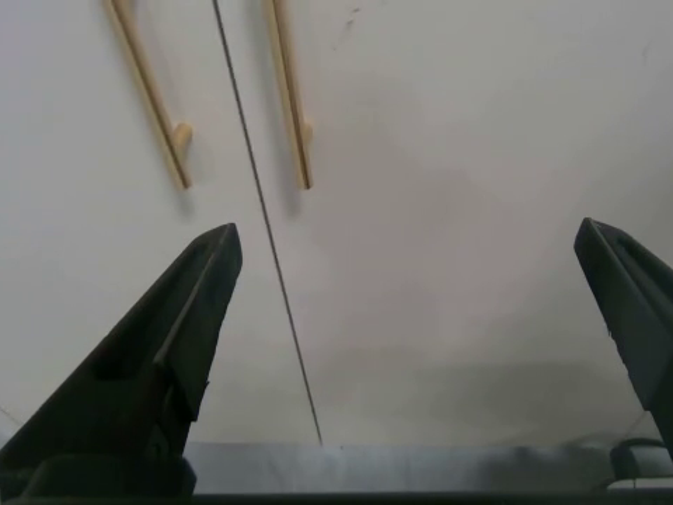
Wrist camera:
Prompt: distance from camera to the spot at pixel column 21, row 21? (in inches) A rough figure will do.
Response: 10in

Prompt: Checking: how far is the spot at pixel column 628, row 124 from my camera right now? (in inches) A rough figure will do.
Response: 10in

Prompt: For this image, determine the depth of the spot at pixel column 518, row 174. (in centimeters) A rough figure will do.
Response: 30cm

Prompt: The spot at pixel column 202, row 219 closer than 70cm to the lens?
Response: yes

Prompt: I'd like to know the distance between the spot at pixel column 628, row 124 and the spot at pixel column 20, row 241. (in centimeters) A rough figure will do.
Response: 43cm

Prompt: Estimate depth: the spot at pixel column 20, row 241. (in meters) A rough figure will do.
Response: 0.37m

